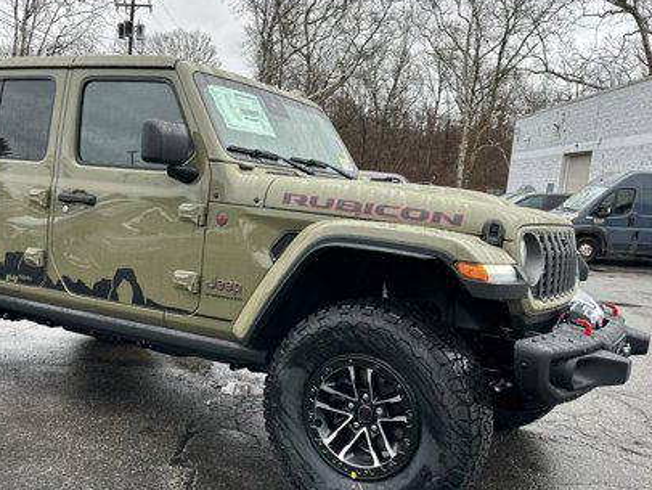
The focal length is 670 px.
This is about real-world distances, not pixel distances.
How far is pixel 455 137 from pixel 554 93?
24.0 feet

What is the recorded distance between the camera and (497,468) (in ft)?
12.3

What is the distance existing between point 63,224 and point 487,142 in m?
44.6

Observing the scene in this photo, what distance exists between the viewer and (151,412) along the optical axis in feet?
13.6

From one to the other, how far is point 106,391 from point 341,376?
2.23 metres

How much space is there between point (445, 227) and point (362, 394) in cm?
80

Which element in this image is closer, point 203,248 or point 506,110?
point 203,248

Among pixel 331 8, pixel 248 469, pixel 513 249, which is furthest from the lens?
pixel 331 8

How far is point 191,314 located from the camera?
3.31 metres

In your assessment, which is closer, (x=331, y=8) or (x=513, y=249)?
(x=513, y=249)

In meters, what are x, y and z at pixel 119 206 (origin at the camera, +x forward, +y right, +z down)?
(3.48, -1.09, -0.20)

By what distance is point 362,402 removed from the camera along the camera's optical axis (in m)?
2.90

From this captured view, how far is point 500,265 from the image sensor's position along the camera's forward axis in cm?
270

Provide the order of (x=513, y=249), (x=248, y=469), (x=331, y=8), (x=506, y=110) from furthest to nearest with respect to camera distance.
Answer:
(x=506, y=110) > (x=331, y=8) > (x=248, y=469) > (x=513, y=249)

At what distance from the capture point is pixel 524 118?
37.1 metres

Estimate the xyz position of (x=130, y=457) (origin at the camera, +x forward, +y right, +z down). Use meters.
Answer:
(3.39, -1.03, 1.12)

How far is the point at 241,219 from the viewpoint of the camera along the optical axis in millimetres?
3173

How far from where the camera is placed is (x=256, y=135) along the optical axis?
3621mm

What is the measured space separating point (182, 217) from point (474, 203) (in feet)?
4.60

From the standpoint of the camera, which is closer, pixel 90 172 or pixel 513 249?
pixel 513 249

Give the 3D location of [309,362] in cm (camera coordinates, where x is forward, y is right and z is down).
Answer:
(295, -8, 52)

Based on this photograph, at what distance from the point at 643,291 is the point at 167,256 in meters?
11.0

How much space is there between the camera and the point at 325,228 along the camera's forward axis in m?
2.89
